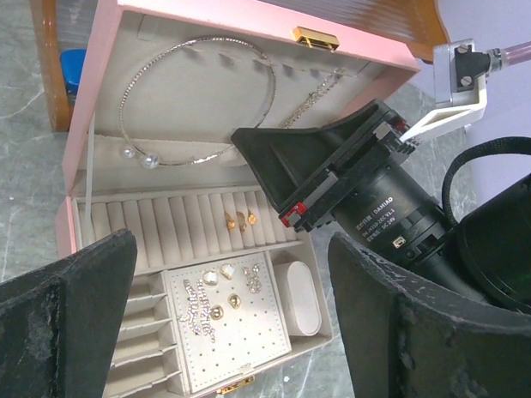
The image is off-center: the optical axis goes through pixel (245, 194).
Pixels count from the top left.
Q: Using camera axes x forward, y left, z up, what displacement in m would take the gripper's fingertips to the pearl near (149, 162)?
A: 0.133, 0.067, 0.042
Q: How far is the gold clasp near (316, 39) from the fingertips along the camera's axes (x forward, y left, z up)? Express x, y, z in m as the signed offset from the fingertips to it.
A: 0.060, -0.046, 0.105
